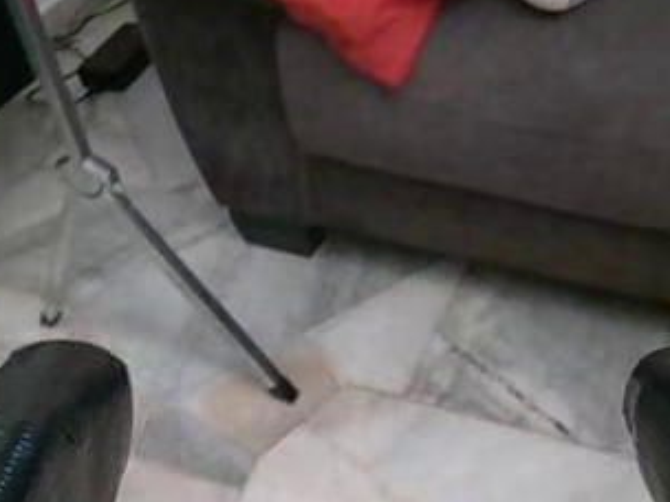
Q1. How far back from the lens is pixel x=333, y=278?
A1. Somewhere near 1248 millimetres.

Q2. How far back from the lens is pixel x=419, y=419?
A2. Somewhere near 1044 millimetres.

Q3. How far back from the lens is pixel x=327, y=155?
A3. Somewhere near 1089 millimetres.

Q4. How far back from the lens is pixel x=483, y=78?
A4. Somewhere near 904 millimetres.

Q5. How far back from the lens is pixel x=391, y=23?
A5. Somewhere near 907 millimetres.

